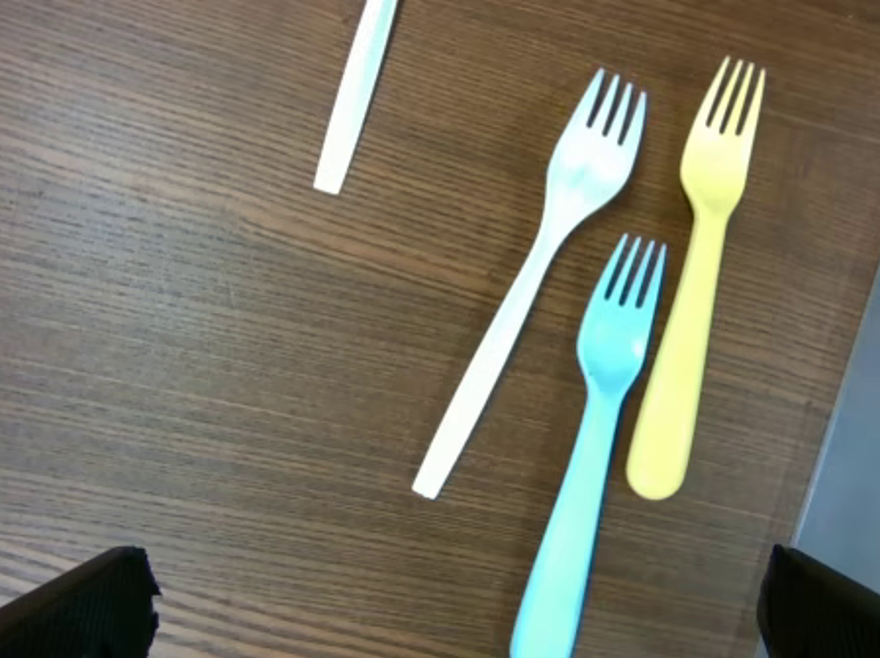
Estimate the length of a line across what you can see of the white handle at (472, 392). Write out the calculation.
Actual size ≈ 10.2 cm
Opposite edges: (421, 495), (550, 237)
Apparent size = √((550 - 421)² + (495 - 237)²) = 288 px
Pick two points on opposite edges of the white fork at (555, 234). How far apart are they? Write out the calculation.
Actual size ≈ 16.6 cm
Opposite edges: (425, 494), (631, 84)
Apparent size = √((631 - 425)² + (494 - 84)²) = 459 px
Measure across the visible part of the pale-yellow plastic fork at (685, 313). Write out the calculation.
Actual size ≈ 16.7 cm
Opposite edges: (648, 498), (735, 64)
Apparent size = √((735 - 648)² + (498 - 64)²) = 443 px
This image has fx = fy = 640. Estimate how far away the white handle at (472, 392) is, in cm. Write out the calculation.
Depth = focal length × actual size / apparent size = 640 × 10.2 / 288 = 22.7 cm
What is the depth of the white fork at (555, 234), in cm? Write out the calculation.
Depth = focal length × actual size / apparent size = 640 × 16.6 / 459 = 23.1 cm
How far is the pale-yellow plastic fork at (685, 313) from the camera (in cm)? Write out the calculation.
Depth = focal length × actual size / apparent size = 640 × 16.7 / 443 = 24.1 cm
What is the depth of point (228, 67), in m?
0.22
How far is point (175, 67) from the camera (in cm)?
21.6
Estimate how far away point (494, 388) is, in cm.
22.7
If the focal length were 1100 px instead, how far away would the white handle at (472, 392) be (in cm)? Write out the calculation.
Depth = focal length × actual size / apparent size = 1100 × 10.2 / 288 = 39.0 cm
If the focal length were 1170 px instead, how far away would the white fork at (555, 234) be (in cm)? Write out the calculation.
Depth = focal length × actual size / apparent size = 1170 × 16.6 / 459 = 42.3 cm
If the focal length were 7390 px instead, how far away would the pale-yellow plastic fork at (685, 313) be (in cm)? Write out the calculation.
Depth = focal length × actual size / apparent size = 7390 × 16.7 / 443 = 278.6 cm
